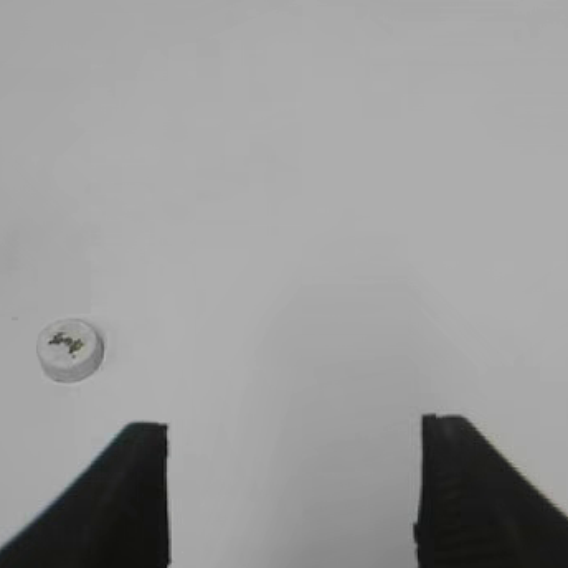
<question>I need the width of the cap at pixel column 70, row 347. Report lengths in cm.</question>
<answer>Around 2.9 centimetres across.</answer>
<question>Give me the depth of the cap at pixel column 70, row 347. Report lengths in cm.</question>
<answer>The camera is 38.5 centimetres from the cap at pixel column 70, row 347.</answer>
